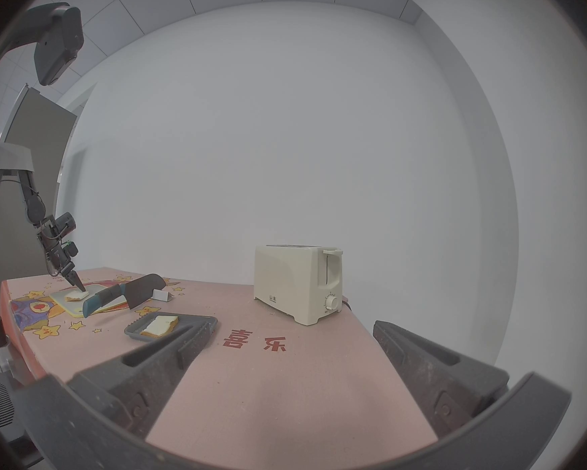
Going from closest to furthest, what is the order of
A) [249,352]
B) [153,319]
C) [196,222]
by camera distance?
1. [249,352]
2. [153,319]
3. [196,222]

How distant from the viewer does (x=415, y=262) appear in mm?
674

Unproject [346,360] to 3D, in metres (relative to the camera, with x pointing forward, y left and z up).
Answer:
(0.222, -0.080, -0.187)

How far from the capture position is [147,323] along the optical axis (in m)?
0.26

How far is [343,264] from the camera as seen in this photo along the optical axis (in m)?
0.67

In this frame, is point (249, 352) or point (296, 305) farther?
point (296, 305)

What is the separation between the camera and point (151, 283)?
0.40m

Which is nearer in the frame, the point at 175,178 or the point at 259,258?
the point at 259,258

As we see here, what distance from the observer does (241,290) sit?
1.877 feet

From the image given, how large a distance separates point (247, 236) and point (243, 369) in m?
0.52

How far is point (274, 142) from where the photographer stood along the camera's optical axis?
0.69 metres

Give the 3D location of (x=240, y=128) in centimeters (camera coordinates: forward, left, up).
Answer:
(69.0, 23.4, 47.0)

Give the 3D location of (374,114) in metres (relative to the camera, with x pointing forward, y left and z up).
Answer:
(0.705, -0.389, 0.580)

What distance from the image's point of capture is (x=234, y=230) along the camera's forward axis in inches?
26.40

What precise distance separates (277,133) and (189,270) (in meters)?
0.69

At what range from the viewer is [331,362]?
21.8cm

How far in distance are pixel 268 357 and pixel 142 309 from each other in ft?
1.13

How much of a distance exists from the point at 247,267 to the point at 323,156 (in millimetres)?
541

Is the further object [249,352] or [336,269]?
[336,269]

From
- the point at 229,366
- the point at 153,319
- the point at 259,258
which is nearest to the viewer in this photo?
the point at 229,366

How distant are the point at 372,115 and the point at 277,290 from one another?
87.0 centimetres

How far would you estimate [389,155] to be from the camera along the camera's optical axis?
27.38 inches

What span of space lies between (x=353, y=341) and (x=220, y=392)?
231 mm
